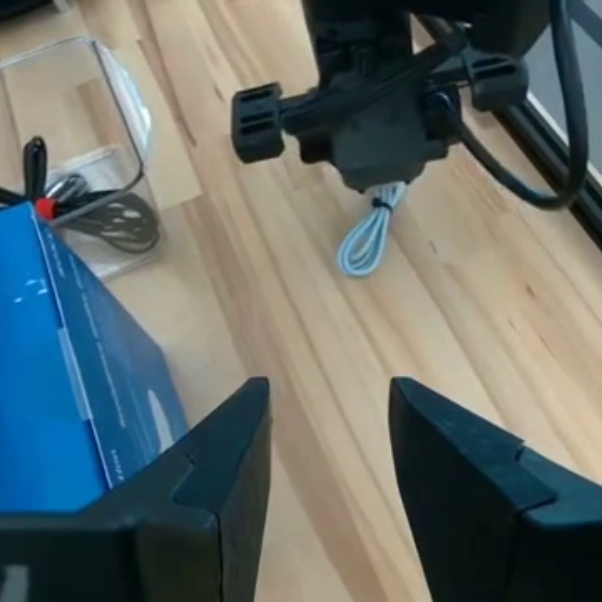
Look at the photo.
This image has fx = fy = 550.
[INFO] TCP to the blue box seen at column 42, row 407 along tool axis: 7 centimetres.
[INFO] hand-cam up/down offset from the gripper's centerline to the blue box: 4 centimetres down.
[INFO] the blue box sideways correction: 10 centimetres left.
